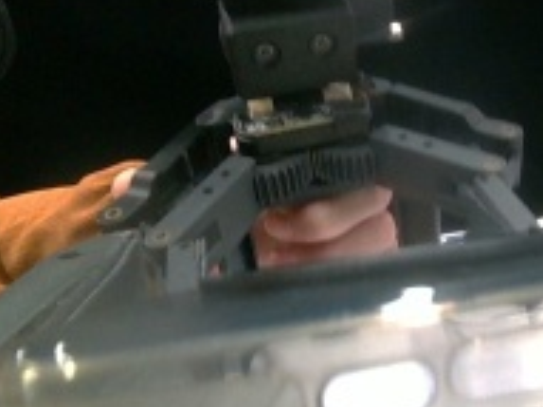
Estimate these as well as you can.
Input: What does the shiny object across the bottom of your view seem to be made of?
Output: It seems to be made of smooth, glossy plastic or glass.
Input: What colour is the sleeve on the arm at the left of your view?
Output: Orange-brown
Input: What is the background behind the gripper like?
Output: The background is very dark, almost black, with a few small bright spots.
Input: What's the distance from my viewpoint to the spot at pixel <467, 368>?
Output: Roughly 2.4 inches.
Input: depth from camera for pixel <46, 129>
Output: Roughly 49.4 inches.
